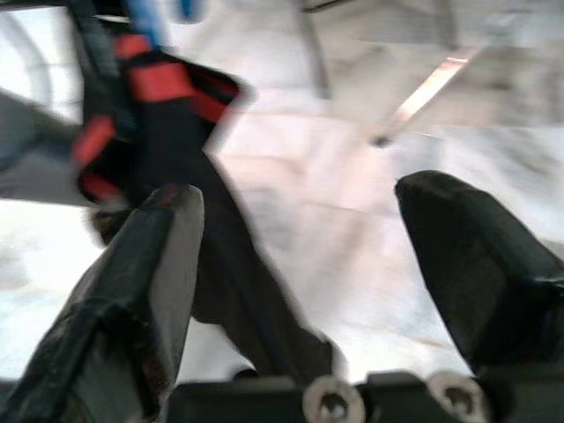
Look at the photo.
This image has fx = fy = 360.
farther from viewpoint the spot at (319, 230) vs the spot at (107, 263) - The spot at (319, 230).
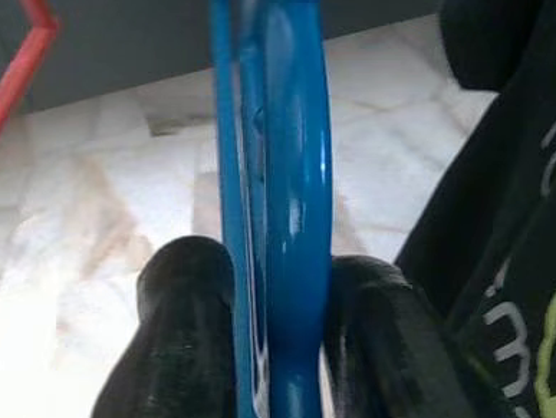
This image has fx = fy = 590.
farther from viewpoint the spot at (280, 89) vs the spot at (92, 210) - The spot at (92, 210).
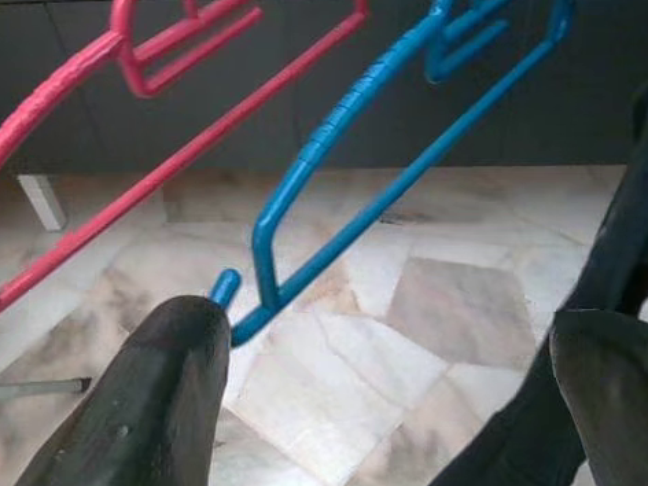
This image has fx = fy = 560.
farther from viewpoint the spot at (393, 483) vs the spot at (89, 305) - The spot at (89, 305).
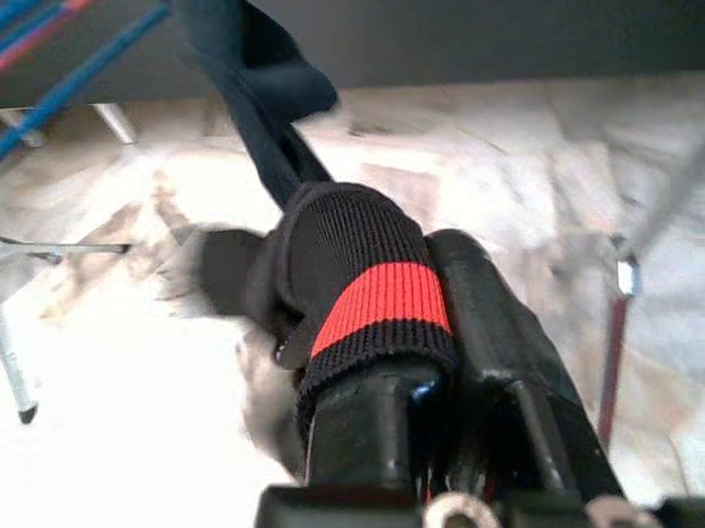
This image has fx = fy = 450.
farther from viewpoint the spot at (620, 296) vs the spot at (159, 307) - The spot at (159, 307).
